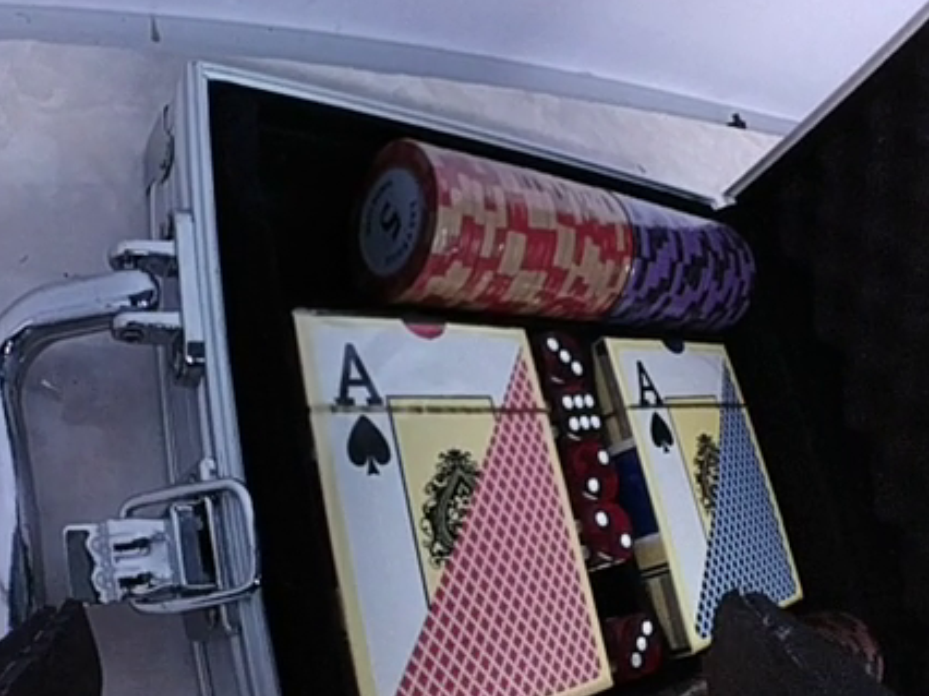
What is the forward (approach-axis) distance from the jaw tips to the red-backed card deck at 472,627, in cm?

3.2

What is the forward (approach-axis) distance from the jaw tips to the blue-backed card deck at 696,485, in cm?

8.9

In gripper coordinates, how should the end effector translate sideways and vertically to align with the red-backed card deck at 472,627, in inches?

right 0.6; down 1.5

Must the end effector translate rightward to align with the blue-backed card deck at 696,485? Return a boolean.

true

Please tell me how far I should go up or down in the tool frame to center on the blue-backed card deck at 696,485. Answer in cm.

down 5.5

